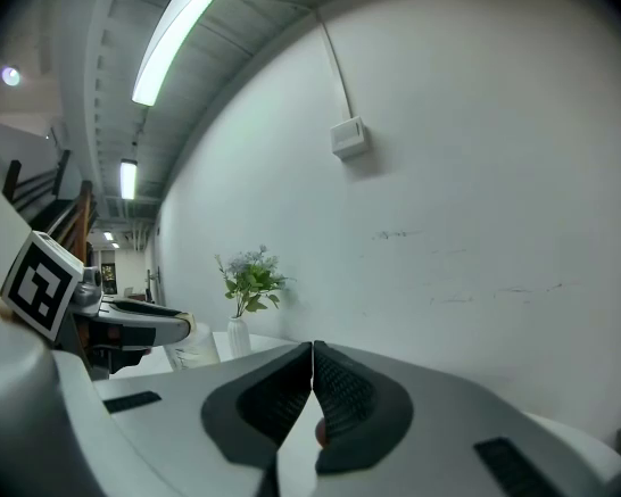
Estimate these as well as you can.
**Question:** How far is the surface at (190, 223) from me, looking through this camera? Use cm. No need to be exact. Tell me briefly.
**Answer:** 120 cm, roughly.

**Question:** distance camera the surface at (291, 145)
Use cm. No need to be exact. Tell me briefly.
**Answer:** Around 54 cm.

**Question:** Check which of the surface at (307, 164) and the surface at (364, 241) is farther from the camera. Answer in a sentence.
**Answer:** The surface at (307, 164) is deeper.

